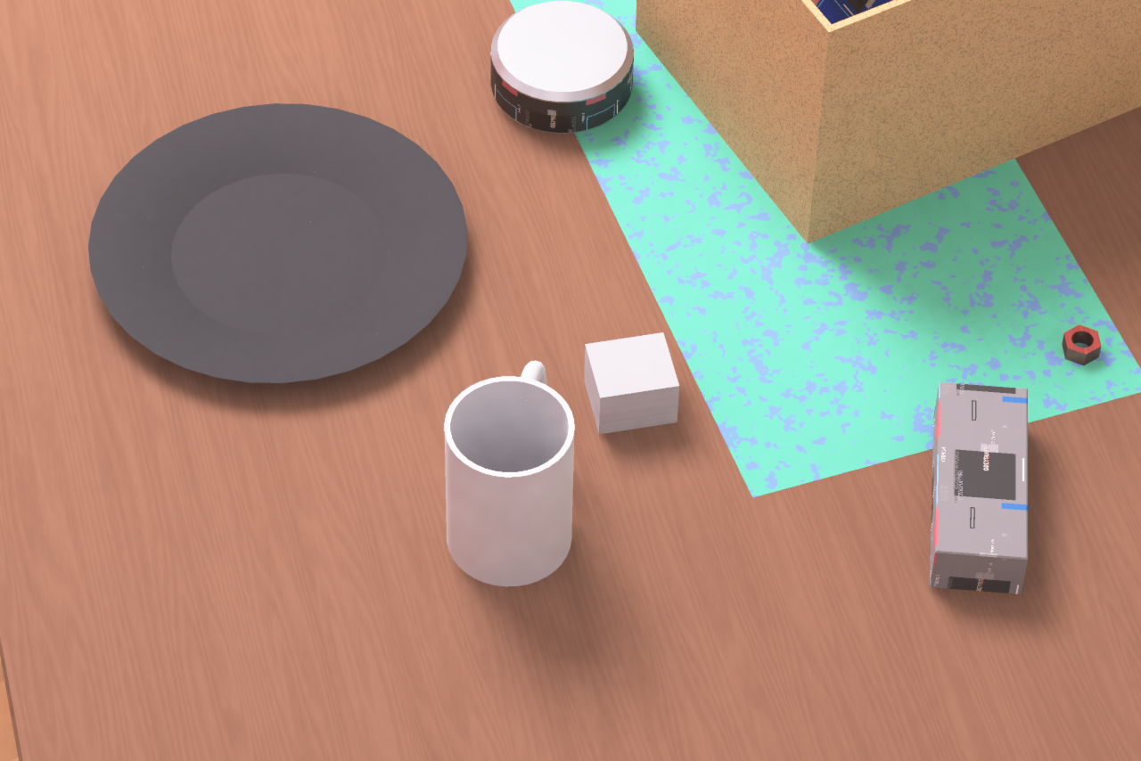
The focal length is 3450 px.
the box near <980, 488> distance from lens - 1.84 m
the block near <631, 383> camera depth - 1.88 m
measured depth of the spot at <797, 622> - 1.82 m
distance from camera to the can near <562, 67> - 2.03 m
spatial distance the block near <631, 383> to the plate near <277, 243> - 0.24 m
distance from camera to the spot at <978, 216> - 2.01 m
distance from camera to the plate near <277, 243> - 1.98 m
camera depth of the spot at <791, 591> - 1.83 m
